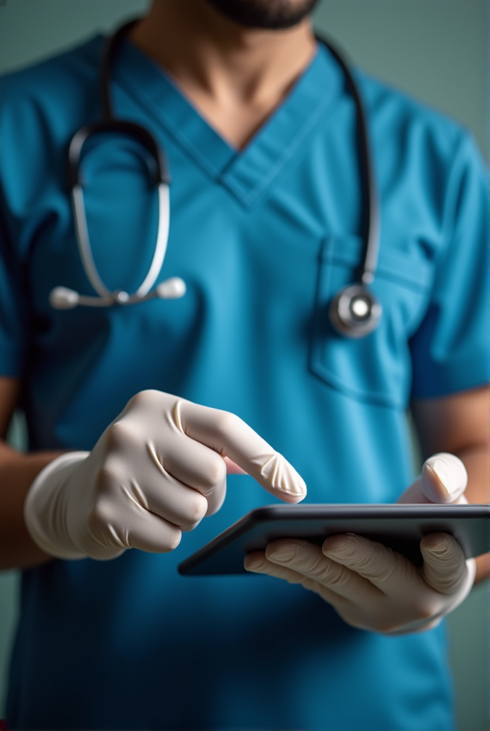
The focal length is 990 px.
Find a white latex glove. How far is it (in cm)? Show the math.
Position in the image: (149, 478)
Edges: (27, 520), (264, 442)
Span in pixels = √((264 - 27)² + (520 - 442)²) = 250 px
Real span ≈ 16.9 cm
Depth = focal length · real span / span in pixels = 990 · 16.9 / 250 = 66.9 cm
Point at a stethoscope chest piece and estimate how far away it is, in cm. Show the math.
Position in the image: (354, 311)
Edges: (351, 337), (359, 284)
Span in pixels = √((359 - 351)² + (337 - 284)²) = 54 px
Real span ≈ 4.4 cm
Depth = focal length · real span / span in pixels = 990 · 4.4 / 54 = 80.7 cm
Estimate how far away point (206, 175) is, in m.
0.906
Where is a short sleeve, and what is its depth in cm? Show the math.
Position in the image: (458, 288)
Edges: (445, 394), (472, 139)
Span in pixels = √((472 - 445)² + (394 - 139)²) = 256 px
Real span ≈ 25.0 cm
Depth = focal length · real span / span in pixels = 990 · 25.0 / 256 = 96.7 cm
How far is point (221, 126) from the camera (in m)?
0.946
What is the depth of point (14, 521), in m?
0.806
